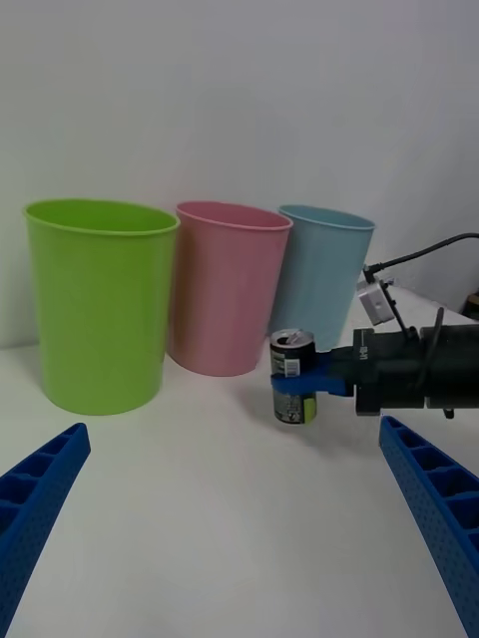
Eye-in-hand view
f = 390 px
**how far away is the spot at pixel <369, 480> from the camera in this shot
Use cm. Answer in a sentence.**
Measured from the camera, the spot at pixel <369, 480> is 40.1 cm away.

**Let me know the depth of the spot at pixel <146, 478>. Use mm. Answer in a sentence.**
In camera coordinates, the spot at pixel <146, 478> has a depth of 359 mm.

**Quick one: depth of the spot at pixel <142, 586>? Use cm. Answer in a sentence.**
Along the camera's viewing axis, the spot at pixel <142, 586> is 27.5 cm out.

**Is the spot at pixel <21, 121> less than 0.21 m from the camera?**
No.

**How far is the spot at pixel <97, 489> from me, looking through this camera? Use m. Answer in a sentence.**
The spot at pixel <97, 489> is at a depth of 0.339 m.

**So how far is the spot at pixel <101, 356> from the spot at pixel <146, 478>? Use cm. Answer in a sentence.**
A string stretched from the spot at pixel <101, 356> to the spot at pixel <146, 478> would measure 12.7 cm.

